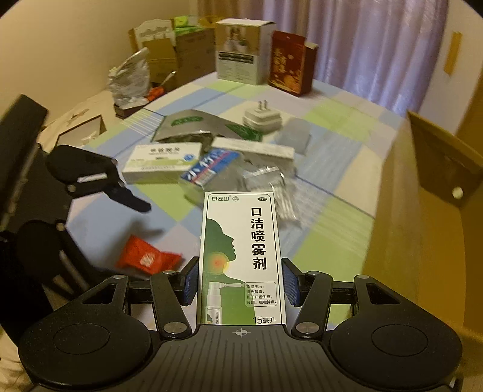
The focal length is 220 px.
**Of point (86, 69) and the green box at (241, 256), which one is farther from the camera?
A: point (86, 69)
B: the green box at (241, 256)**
A

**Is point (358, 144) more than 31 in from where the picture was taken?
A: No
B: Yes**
A

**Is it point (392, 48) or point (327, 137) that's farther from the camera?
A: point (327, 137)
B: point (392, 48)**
B

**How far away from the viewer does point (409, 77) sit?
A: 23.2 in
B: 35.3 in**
B

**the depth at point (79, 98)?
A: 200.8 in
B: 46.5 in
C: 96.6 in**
B

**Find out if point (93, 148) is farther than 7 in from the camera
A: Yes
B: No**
A

